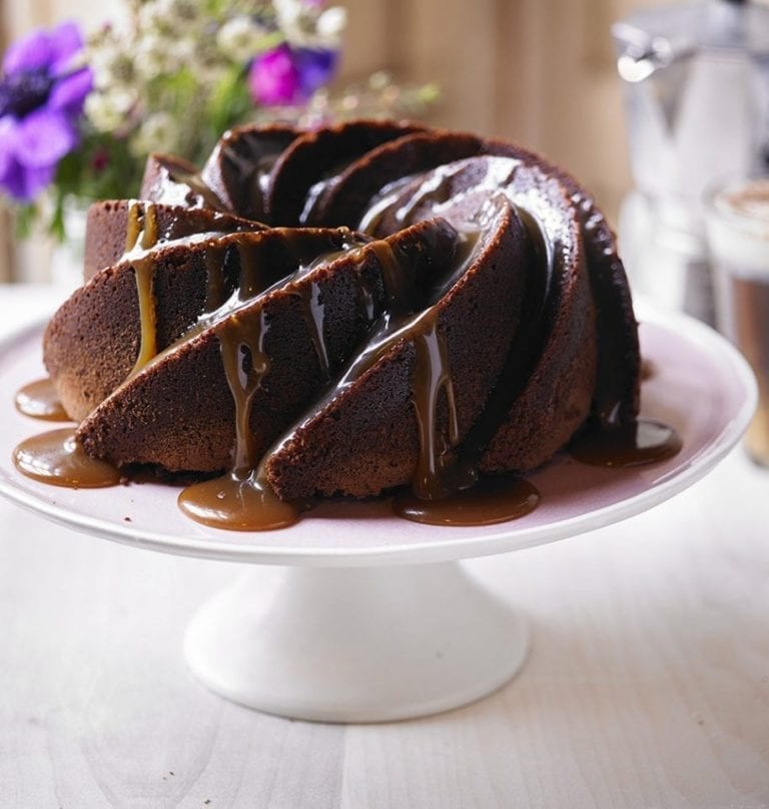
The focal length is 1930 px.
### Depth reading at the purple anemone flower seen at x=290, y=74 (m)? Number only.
1.073

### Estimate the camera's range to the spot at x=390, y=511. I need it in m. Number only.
0.718

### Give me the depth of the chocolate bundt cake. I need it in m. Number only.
0.716

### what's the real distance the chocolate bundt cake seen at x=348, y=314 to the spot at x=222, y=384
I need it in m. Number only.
0.053

